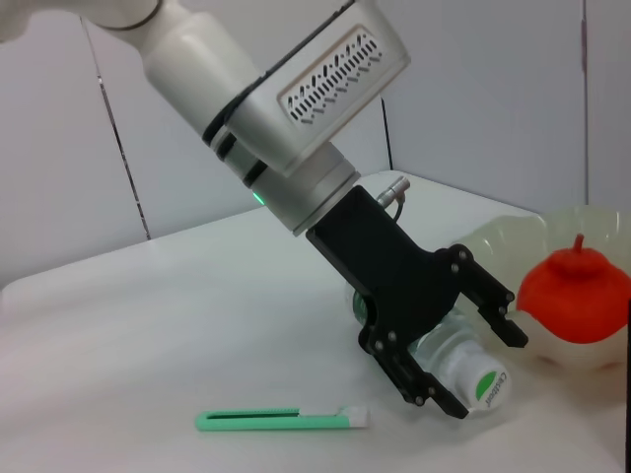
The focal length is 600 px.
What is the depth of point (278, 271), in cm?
68.1
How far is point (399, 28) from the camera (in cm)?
85.5
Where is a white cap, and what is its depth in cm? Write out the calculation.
Location: (483, 381)
Edge pixels: (460, 359), (503, 401)
Span in pixels = sqrt((503 - 460)**2 + (401 - 359)**2) = 60 px
Physical span ~ 3.6 cm
Depth = focal length * physical span / span in pixels = 600 * 3.6 / 60 = 36.0 cm
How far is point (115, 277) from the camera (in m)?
0.750
